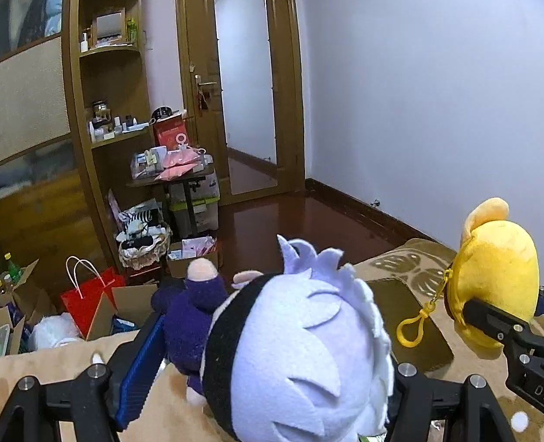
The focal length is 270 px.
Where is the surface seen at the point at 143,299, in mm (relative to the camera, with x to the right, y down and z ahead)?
(-406, 244, 752)

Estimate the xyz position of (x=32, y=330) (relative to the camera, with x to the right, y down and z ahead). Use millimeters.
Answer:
(-842, 367, 601)

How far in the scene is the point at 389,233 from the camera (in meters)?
1.57

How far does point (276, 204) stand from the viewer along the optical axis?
209.4 centimetres

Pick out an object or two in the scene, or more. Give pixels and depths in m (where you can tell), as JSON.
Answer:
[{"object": "yellow clip", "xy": [413, 331]}, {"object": "doll", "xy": [298, 361], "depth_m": 0.065}]

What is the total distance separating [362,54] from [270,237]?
1.32m

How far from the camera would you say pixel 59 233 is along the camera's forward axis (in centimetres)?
103.5

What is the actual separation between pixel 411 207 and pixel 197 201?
48.49 inches

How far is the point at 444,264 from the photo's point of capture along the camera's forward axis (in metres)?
0.51

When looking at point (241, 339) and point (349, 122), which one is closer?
point (241, 339)

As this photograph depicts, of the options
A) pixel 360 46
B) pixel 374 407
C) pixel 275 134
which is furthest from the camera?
pixel 275 134

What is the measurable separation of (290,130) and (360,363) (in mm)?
2127

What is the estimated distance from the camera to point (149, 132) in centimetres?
127.1

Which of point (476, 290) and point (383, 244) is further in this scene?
point (383, 244)

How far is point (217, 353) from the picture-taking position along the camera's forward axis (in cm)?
7.3

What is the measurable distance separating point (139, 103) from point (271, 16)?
1.24 meters

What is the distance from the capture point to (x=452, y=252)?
22.75 inches

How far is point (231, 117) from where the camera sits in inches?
73.91
